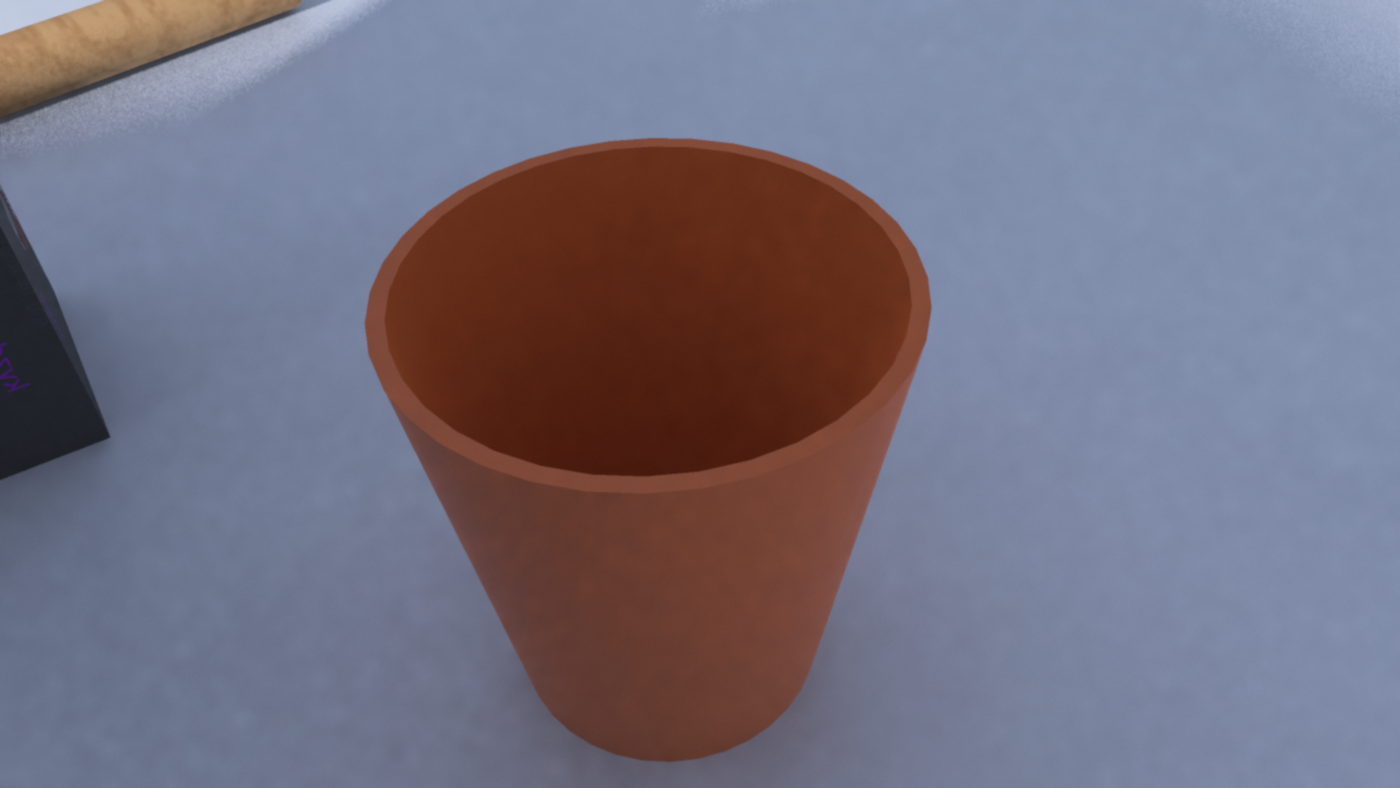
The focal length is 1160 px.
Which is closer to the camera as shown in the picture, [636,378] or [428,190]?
[636,378]

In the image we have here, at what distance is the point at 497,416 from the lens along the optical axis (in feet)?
0.732

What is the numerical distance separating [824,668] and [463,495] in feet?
0.334

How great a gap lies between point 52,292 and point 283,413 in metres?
0.085

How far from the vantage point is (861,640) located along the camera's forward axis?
24.4cm

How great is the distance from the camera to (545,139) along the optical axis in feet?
1.287

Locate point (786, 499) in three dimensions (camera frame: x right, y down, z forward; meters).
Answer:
(0.012, 0.015, 0.162)

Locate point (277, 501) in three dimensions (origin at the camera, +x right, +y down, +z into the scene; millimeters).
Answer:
(-100, 25, 275)

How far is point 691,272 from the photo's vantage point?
0.228m

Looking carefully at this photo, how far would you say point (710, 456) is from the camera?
0.253 metres

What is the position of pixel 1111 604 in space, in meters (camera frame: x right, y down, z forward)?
(0.088, 0.045, 0.249)

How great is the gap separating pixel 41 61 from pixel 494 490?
0.338 m

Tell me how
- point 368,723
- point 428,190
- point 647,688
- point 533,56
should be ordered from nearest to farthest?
point 647,688 → point 368,723 → point 428,190 → point 533,56

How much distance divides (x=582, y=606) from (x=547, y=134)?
0.250m

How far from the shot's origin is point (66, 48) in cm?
40.5

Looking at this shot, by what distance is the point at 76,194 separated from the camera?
37.3 centimetres

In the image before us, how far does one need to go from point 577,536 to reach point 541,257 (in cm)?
7.4

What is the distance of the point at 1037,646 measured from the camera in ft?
0.794

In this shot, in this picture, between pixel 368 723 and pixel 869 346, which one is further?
pixel 368 723

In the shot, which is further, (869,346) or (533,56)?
(533,56)

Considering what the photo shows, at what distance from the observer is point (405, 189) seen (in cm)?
37.2

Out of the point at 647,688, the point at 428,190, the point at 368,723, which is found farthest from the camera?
the point at 428,190

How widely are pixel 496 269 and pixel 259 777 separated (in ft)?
0.355
